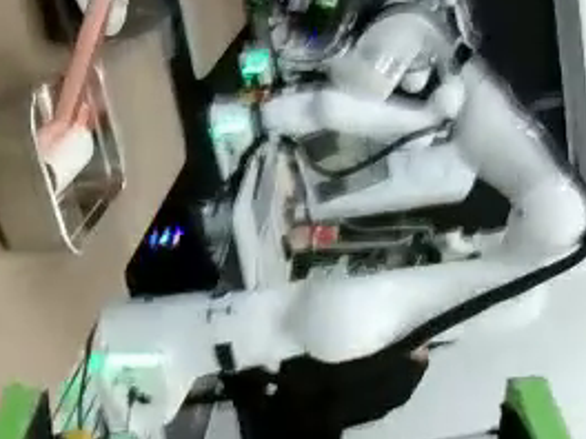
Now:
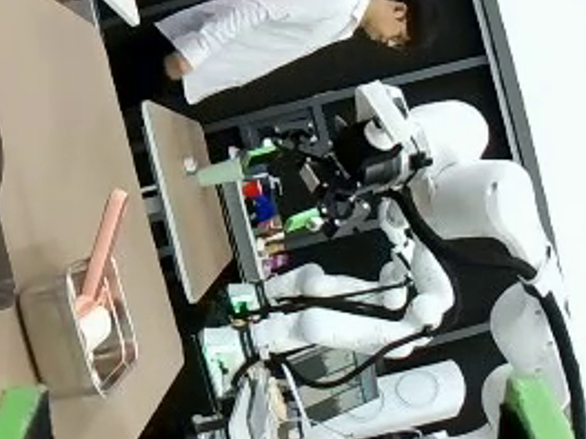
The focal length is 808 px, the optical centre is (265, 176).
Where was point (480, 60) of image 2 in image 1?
out of view
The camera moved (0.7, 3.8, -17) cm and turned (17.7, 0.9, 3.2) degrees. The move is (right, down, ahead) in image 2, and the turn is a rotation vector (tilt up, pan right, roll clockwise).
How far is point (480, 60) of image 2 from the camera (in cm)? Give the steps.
In image 1: out of view, so can't triangulate
Depth by eye ≈ 464.5 cm
